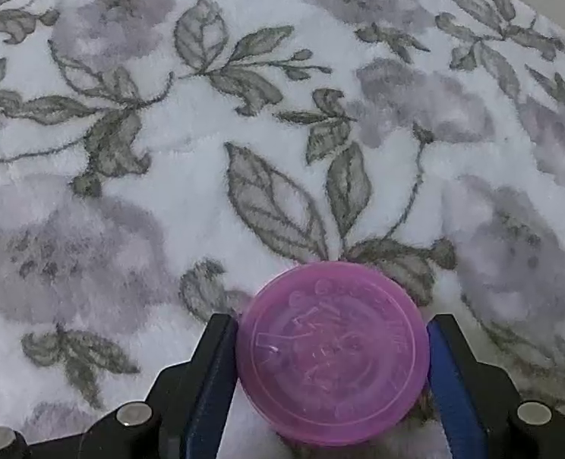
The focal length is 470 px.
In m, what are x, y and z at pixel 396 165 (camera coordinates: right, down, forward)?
(0.045, -0.025, 0.179)

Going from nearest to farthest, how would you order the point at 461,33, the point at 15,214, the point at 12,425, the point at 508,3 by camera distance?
the point at 12,425, the point at 15,214, the point at 461,33, the point at 508,3

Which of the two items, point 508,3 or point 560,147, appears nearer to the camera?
point 560,147

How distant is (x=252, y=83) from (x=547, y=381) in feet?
0.548

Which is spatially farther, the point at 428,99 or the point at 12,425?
the point at 428,99

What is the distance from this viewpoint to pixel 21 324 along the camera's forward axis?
0.130m

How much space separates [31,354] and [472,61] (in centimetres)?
23.9

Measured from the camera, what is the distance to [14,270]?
0.451 ft

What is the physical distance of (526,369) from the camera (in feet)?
0.484

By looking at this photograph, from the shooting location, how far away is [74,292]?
13.8 cm

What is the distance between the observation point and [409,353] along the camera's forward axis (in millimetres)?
109

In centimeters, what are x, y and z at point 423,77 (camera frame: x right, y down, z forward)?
(6.6, -7.2, 20.7)

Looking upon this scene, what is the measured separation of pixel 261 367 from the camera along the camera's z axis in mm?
110

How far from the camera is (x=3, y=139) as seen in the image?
0.158 m

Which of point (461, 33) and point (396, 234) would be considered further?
point (461, 33)

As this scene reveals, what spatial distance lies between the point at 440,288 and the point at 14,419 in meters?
0.149

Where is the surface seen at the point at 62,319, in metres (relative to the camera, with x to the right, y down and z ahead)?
(-0.070, 0.029, 0.134)

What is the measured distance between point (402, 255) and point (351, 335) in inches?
2.32

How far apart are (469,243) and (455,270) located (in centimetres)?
1.4

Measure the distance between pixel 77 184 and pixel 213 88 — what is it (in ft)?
0.222

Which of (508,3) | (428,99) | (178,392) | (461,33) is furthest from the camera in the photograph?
(508,3)

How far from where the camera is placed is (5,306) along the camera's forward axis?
132mm

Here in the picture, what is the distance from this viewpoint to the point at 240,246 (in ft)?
0.508
